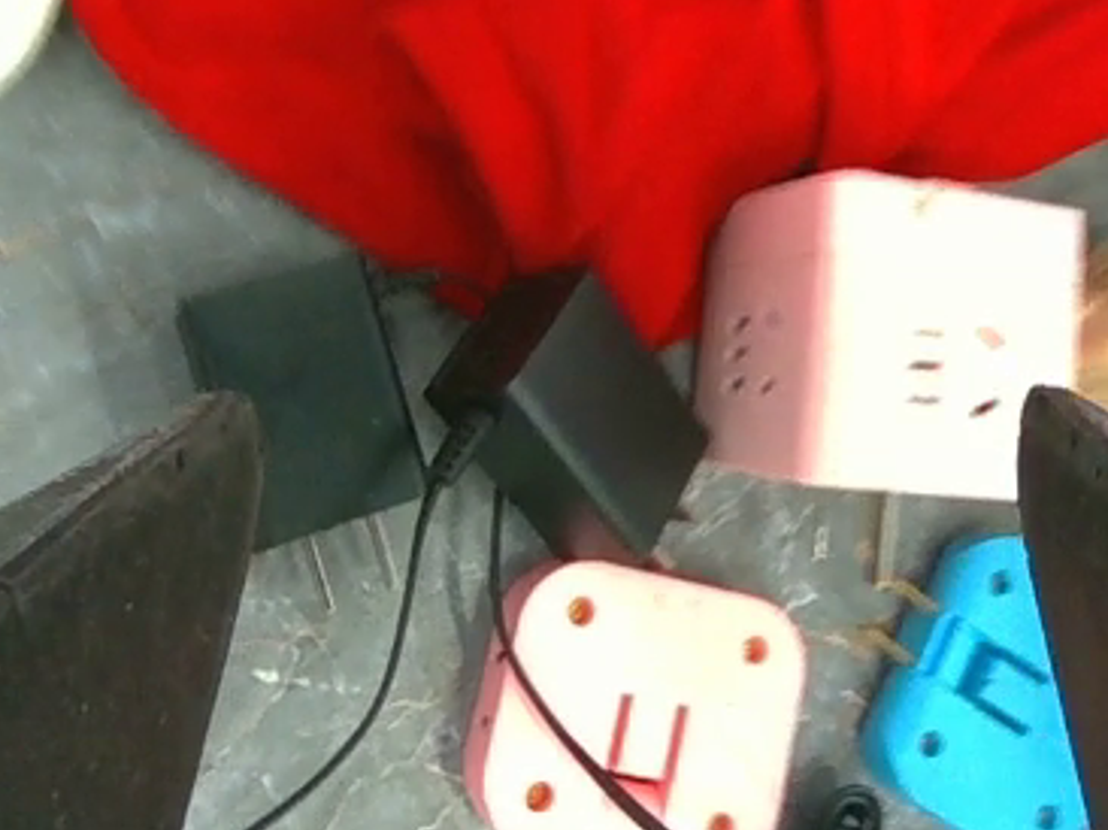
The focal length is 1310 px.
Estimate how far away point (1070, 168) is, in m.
0.345
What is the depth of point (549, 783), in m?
0.255
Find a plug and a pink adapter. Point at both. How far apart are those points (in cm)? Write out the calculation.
Plug: pixel (964, 737), depth ≈ 29.1 cm
Pink adapter: pixel (891, 298), depth ≈ 24.7 cm
Difference in the image plane ≈ 10.2 cm
Depth difference = 29.1 − 24.7 = 4.4 cm
Total distance = √(difference in the image plane² + depth difference²) = √(10.2² + 4.4²) = 11.1 cm
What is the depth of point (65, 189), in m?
0.252
